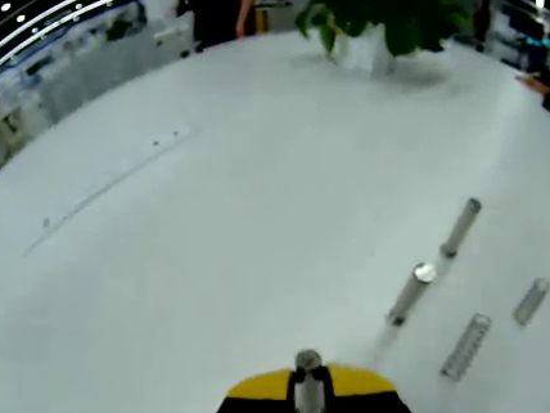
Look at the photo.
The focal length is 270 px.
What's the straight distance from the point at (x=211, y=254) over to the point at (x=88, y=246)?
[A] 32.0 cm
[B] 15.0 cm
B

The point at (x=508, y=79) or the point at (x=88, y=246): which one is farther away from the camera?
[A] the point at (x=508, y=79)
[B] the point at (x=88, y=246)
A

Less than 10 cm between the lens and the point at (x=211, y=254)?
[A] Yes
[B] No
B

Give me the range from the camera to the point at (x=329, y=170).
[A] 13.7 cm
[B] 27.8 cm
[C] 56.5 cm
B

